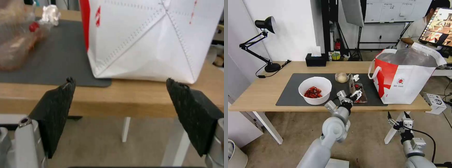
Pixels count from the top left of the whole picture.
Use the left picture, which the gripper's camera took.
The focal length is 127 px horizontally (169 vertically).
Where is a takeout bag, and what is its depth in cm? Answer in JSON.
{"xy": [153, 35], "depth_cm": 19.8}
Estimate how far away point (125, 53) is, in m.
0.209
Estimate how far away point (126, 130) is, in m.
1.105
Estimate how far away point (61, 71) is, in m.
0.231
